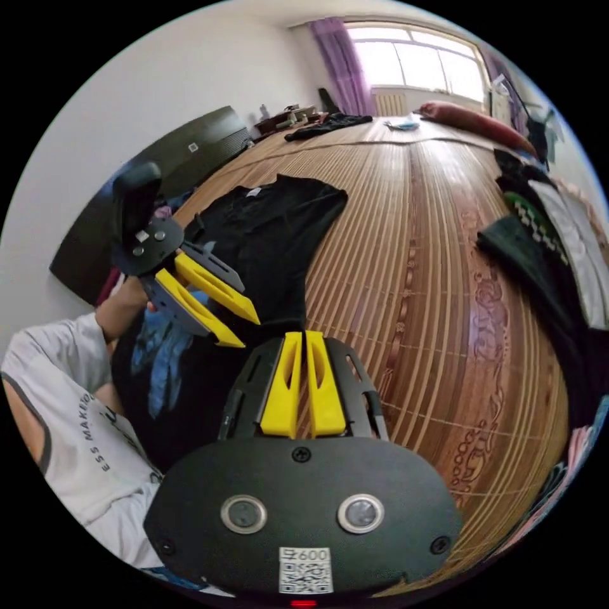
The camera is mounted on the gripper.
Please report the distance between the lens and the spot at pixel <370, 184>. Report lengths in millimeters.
483 millimeters
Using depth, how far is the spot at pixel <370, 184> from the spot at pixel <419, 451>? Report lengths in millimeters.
693 millimeters
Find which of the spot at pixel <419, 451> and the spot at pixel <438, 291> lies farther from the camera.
The spot at pixel <438, 291>
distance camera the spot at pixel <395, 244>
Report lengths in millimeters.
351 millimeters
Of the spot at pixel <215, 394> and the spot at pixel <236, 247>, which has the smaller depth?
The spot at pixel <215, 394>
